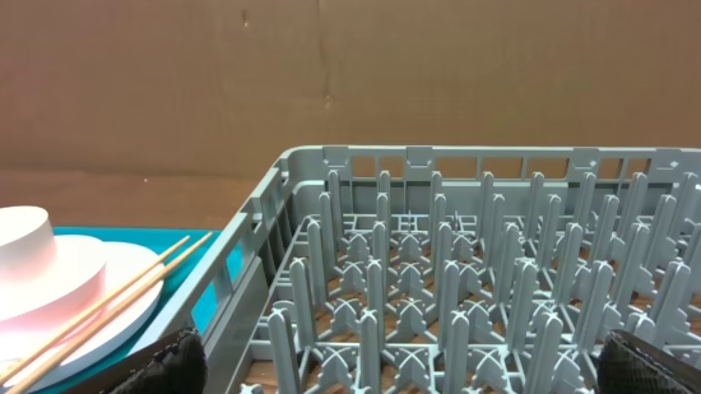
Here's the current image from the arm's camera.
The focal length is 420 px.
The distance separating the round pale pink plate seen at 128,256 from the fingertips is 0.400 metres.
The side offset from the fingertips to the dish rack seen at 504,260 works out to 0.083 metres right.
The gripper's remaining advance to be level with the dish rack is 0.214 metres.
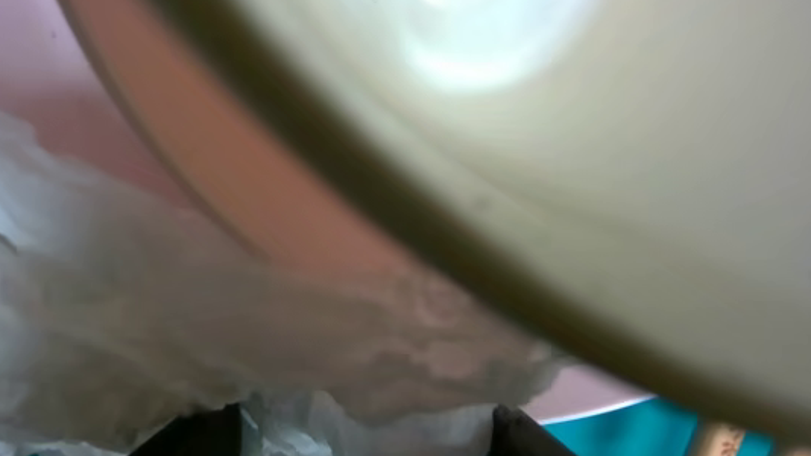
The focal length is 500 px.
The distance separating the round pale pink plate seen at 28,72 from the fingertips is 0.080 metres.
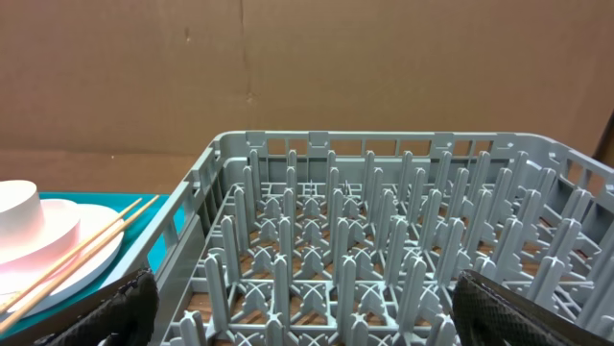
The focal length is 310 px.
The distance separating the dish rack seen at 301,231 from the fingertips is 0.299 metres.
